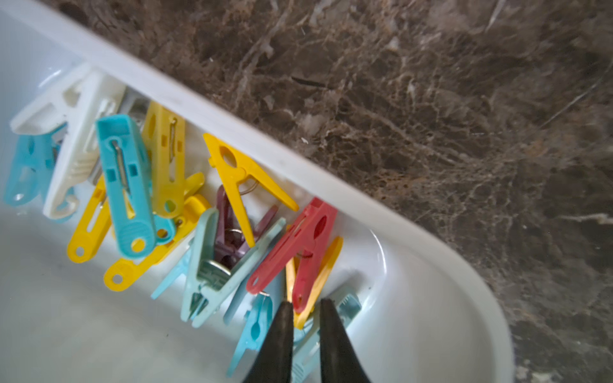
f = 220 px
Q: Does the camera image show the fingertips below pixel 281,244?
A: yes
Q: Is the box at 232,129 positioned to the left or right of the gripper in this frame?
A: left
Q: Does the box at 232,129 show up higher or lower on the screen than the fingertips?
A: higher
